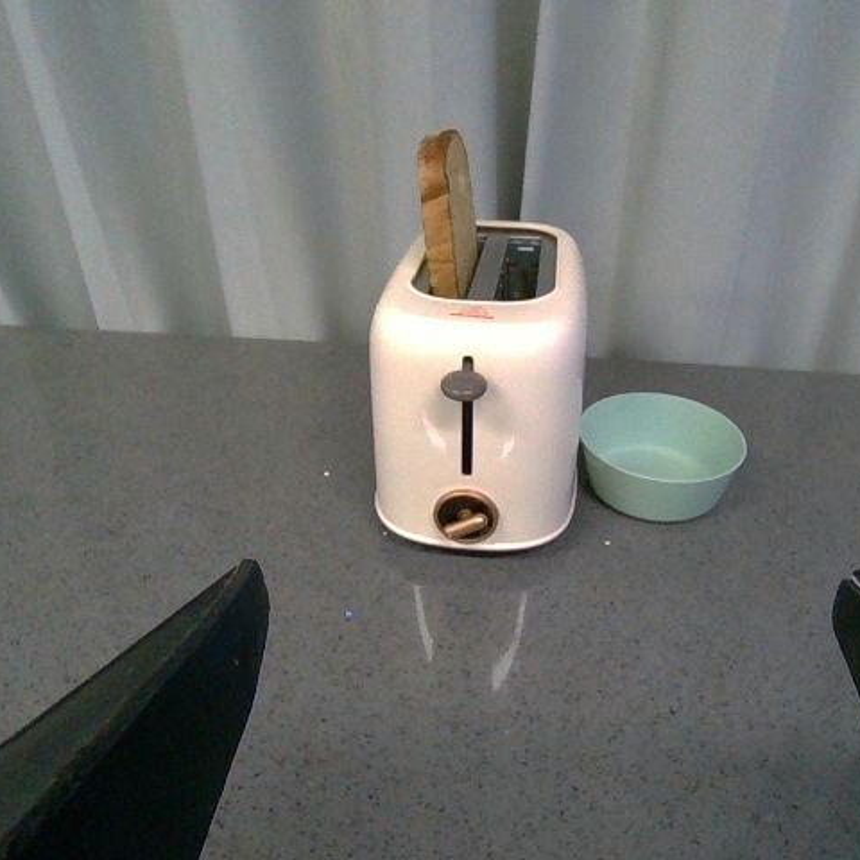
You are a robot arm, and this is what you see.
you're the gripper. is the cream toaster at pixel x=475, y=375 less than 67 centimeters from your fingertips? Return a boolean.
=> True
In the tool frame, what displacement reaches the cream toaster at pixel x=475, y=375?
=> 1.1 centimeters left, 8.7 centimeters down and 26.1 centimeters forward
